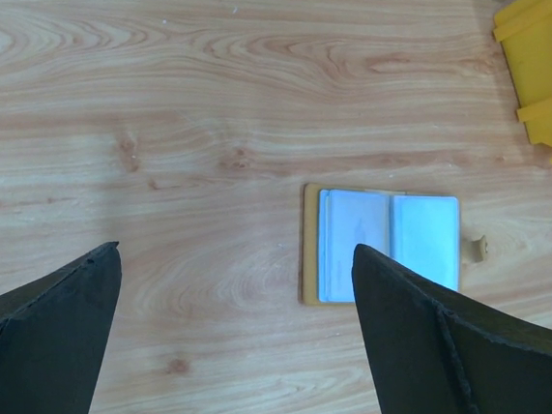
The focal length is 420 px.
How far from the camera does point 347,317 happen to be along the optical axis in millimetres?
367

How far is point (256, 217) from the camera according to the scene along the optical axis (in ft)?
1.147

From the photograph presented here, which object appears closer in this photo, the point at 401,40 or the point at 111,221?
the point at 111,221

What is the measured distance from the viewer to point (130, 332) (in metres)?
0.305

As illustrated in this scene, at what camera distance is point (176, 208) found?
0.327 metres

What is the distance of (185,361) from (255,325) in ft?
0.203

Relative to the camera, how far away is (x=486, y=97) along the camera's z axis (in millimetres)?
450

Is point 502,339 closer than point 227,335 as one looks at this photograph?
Yes

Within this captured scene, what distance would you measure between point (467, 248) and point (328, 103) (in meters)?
0.194

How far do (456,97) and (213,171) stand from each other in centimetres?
26.6

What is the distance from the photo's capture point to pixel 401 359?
10.7 cm

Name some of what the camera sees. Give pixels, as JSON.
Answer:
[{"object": "card holder", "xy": [383, 245]}]

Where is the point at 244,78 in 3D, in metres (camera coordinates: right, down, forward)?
(-0.028, -0.111, 0.360)

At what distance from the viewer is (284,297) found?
35.0 cm

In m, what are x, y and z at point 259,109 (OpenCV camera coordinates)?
(-0.015, -0.084, 0.362)

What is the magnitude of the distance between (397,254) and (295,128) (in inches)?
5.66

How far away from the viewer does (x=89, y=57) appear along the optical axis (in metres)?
0.317
